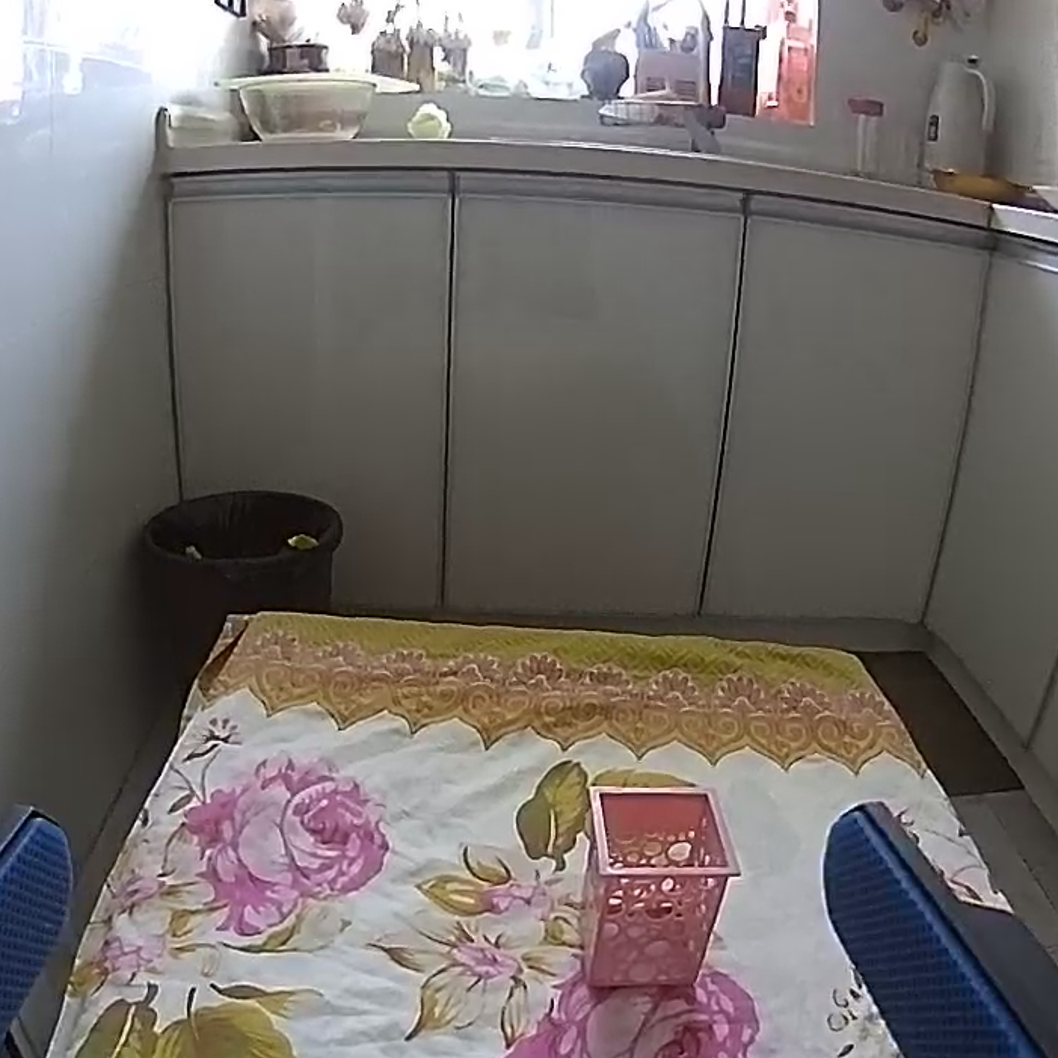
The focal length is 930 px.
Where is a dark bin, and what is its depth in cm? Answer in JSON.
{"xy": [230, 529], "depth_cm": 129.0}
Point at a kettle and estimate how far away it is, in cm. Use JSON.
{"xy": [960, 119], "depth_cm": 145.3}
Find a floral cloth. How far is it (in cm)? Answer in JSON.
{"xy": [331, 998], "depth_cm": 49.5}
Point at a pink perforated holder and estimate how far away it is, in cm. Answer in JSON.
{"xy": [642, 924], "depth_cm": 48.6}
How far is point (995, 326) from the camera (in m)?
1.183
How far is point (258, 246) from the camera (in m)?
1.210
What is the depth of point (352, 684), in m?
0.793
